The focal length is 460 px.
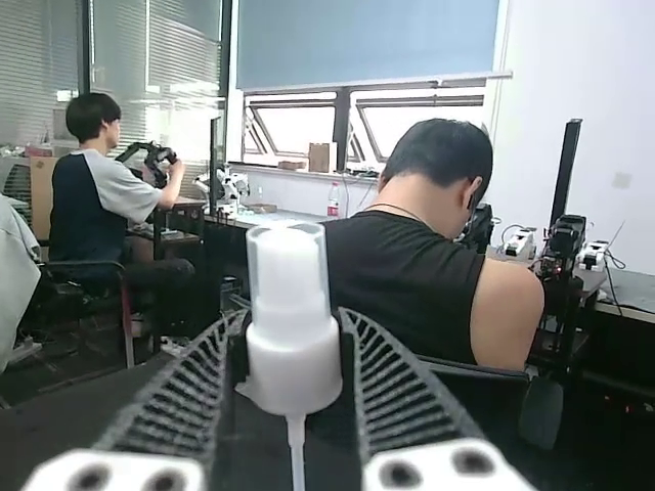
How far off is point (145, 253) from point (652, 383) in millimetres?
1831

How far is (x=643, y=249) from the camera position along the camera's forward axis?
1.581 metres

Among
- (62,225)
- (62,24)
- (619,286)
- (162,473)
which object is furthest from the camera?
(62,24)

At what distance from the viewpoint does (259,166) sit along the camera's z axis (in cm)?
260.8

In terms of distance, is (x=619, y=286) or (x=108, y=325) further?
(x=108, y=325)

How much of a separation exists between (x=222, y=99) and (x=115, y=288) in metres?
1.480

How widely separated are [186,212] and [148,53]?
112.1cm

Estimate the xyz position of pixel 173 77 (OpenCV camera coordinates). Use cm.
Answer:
(-86.1, -94.3, 270.7)

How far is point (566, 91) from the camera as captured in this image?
1.687m

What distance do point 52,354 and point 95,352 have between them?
0.149m

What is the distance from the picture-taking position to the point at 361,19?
2.155 meters

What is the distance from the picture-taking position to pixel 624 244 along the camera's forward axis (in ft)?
5.290

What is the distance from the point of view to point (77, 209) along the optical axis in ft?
5.732

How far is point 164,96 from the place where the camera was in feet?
8.829

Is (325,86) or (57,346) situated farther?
(325,86)

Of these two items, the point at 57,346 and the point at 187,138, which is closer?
the point at 57,346

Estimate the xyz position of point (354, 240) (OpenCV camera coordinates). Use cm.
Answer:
(5.1, 0.2, 72.0)

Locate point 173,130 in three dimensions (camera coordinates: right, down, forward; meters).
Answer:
(-0.876, -0.645, 2.751)

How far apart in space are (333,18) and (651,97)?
139.6cm

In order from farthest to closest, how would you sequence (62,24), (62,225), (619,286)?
1. (62,24)
2. (62,225)
3. (619,286)

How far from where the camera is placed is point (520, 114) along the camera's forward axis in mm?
1792

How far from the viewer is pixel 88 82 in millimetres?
2413

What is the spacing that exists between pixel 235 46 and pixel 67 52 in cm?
87.8
